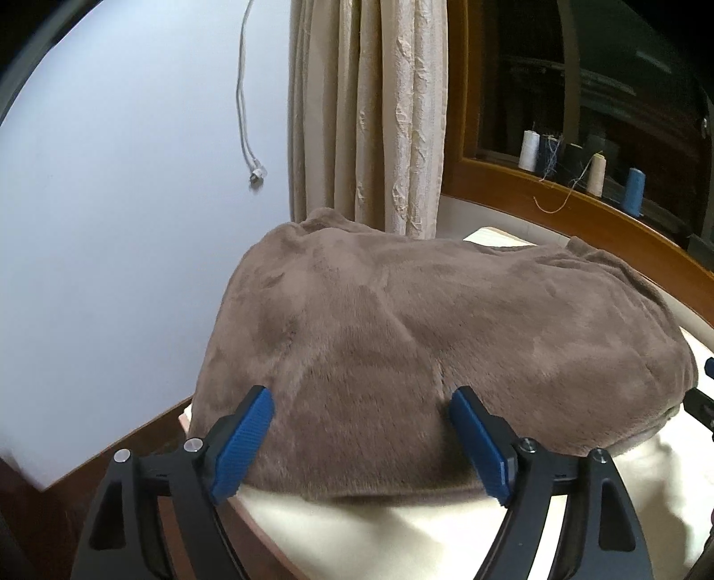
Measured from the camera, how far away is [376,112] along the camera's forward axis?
519mm

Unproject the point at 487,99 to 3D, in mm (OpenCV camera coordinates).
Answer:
(344, -570, 510)

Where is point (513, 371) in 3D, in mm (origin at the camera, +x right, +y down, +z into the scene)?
(72, 28, 112)

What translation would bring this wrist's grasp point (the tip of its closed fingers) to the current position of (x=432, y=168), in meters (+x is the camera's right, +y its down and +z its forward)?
(0.179, -0.381, 0.453)

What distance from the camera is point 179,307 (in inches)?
27.45

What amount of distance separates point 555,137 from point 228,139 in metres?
0.830

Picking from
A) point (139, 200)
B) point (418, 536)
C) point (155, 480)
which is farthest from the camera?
point (139, 200)

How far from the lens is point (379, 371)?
11.1cm

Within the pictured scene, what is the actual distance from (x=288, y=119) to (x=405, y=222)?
0.502m

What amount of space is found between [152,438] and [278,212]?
93.5 cm

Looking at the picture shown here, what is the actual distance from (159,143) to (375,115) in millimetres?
537

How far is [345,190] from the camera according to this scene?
67.6 cm

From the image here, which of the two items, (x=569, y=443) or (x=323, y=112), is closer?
(x=569, y=443)

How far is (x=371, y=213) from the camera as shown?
0.666 m

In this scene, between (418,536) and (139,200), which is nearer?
(418,536)

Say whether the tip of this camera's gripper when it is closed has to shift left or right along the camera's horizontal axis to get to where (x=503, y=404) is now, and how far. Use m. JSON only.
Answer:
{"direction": "right", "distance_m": 0.063}

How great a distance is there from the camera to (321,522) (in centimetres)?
11.8

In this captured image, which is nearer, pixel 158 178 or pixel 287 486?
pixel 287 486

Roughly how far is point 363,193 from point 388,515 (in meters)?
0.659

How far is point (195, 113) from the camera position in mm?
467

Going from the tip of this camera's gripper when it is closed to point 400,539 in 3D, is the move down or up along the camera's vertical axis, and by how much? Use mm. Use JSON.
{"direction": "down", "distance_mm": 89}

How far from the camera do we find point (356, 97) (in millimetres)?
522

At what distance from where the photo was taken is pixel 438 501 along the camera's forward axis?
12.7 cm

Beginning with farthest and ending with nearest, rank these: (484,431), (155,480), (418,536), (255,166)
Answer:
(255,166) → (418,536) → (484,431) → (155,480)

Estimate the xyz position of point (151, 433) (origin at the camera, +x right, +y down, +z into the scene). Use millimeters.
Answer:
(-748, 440, 709)

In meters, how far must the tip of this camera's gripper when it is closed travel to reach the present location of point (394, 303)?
0.044

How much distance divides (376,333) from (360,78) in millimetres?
659
